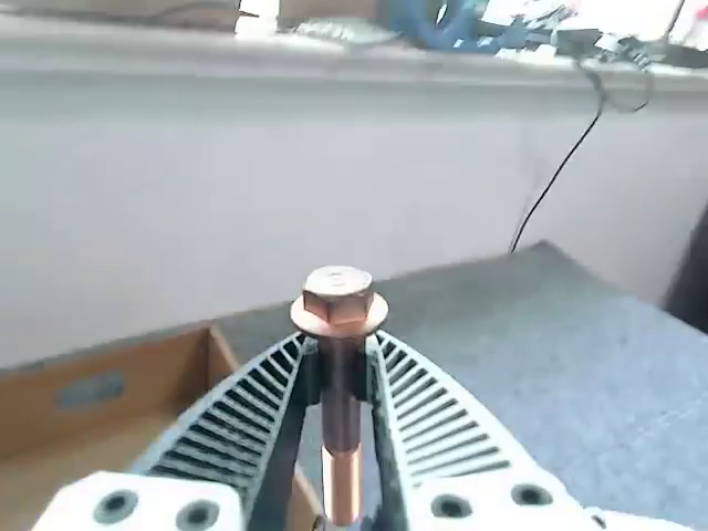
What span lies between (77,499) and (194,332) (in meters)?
0.325

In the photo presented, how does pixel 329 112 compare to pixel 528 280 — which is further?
pixel 528 280

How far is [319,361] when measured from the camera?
113mm

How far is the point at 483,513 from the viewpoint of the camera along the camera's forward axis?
0.223ft

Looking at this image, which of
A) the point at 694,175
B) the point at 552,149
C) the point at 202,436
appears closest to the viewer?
the point at 202,436

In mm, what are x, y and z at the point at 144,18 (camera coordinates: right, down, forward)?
(-148, -174, 354)

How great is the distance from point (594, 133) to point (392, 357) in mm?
683

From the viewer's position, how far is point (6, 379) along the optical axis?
1.080 feet

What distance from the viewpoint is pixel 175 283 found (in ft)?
1.570

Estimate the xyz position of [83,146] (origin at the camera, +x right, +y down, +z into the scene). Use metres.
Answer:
(-0.207, -0.090, 0.384)

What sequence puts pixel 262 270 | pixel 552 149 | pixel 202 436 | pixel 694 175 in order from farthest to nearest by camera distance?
pixel 694 175
pixel 552 149
pixel 262 270
pixel 202 436

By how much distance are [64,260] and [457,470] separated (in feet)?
1.395

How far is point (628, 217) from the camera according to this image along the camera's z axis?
2.706ft

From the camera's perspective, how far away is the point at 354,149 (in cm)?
50.9

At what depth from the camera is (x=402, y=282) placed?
637 mm

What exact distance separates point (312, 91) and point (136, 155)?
163 millimetres

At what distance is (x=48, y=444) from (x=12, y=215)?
0.174 m

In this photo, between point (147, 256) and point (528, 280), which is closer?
point (147, 256)

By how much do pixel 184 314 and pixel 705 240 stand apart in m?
1.018

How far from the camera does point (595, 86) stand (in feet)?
2.037

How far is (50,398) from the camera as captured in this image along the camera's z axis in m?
0.351

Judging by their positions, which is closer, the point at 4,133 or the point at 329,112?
the point at 4,133

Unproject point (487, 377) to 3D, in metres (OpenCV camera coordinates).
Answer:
(0.131, 0.110, 0.487)
